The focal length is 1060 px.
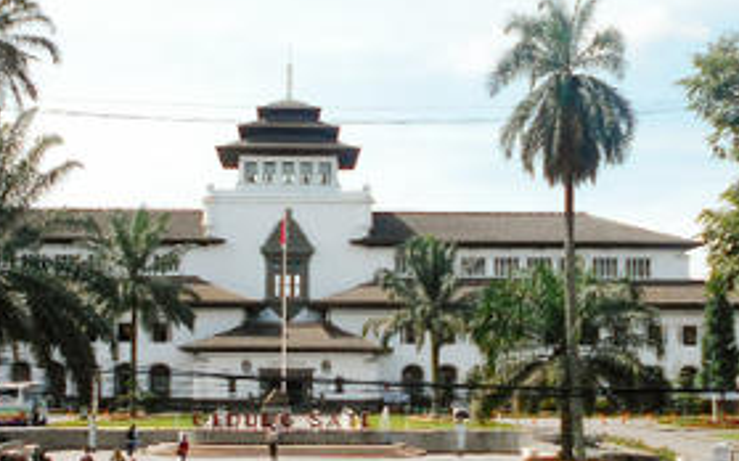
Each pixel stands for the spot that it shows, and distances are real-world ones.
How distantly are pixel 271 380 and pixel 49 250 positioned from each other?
24.9 meters

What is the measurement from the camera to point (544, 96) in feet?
108

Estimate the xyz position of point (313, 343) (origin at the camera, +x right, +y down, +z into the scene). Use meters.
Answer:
(-3.48, 6.84, 65.38)

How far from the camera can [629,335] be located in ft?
120

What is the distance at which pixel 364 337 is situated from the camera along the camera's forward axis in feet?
223

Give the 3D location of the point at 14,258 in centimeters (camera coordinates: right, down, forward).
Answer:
(-1188, 93, 3490)

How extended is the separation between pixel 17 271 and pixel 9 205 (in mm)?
2812

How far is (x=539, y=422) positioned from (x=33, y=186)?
3042 cm

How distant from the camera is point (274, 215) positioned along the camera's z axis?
243ft

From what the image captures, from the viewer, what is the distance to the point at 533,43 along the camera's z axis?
32998 millimetres

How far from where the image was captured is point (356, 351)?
65143 millimetres

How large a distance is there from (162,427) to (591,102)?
26396 mm

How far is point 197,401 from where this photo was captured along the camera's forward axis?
65057 millimetres

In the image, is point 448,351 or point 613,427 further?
point 448,351

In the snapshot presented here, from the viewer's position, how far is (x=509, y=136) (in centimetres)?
3362

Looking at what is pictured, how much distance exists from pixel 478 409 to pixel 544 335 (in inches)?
130

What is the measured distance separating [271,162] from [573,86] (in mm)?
45207

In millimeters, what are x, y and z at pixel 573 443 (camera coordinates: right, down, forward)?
(6231, 6536, 33730)

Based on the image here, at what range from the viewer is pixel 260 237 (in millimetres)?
74064
